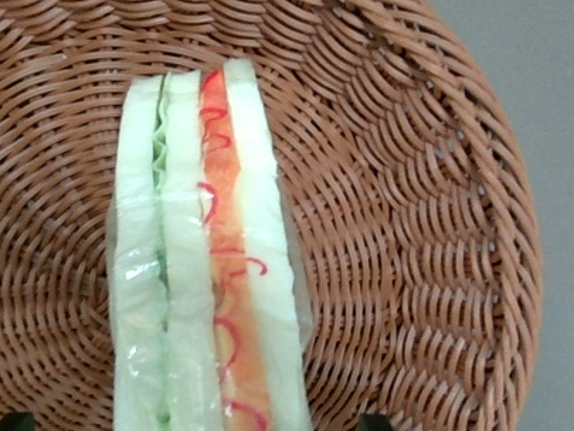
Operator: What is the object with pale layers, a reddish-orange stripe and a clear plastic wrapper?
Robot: It is a wrapped sandwich.
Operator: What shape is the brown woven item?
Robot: It is round.
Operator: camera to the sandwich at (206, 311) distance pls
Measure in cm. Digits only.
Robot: 13.9
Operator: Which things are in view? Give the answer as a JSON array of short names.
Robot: ["wrapped sandwich", "brown wicker basket", "grey surface", "dark gripper tips"]
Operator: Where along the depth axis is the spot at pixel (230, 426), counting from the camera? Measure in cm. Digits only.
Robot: 12.5
